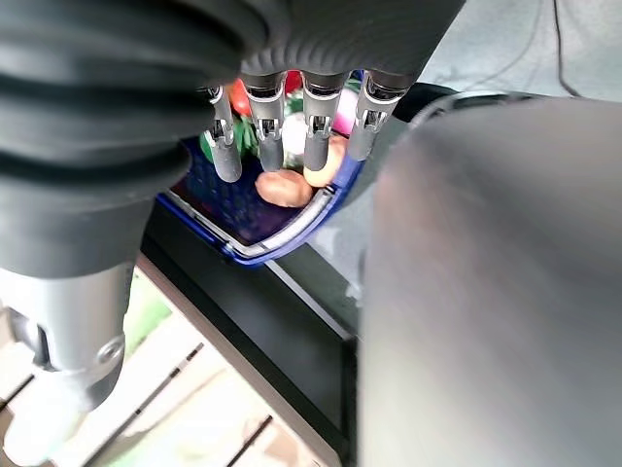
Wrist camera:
[request] Let me know how far beyond the surface at (445, 430) the surface at (65, 427) sits along the viewing direction. In millimeters, please. No need to be exact. Answer in a sentence.
[reply] The gap is 365 millimeters.
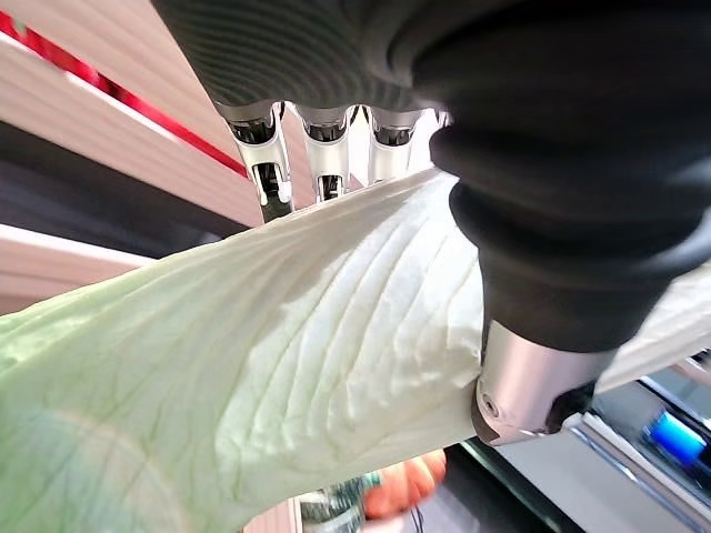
[request] Let me know how far beyond the surface at (439, 137) the surface at (108, 511) sits along the viewing direction. In millimeters, please. No need to be exact. Answer in a sentence.
[reply] The gap is 42 millimeters.
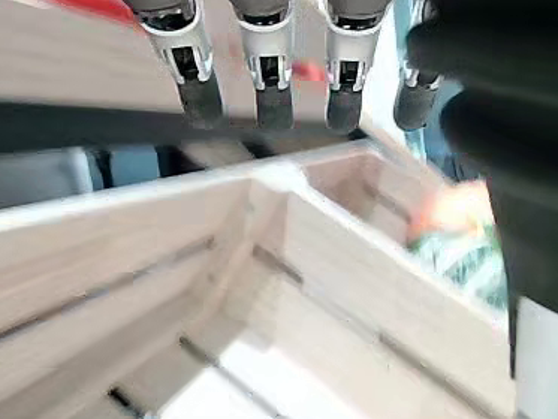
[request] Let me know how far beyond the surface at (17, 238) the surface at (322, 312) sits along the viewing direction. In millimeters, please. No need to be exact. Answer in a sentence.
[reply] The gap is 194 millimeters.
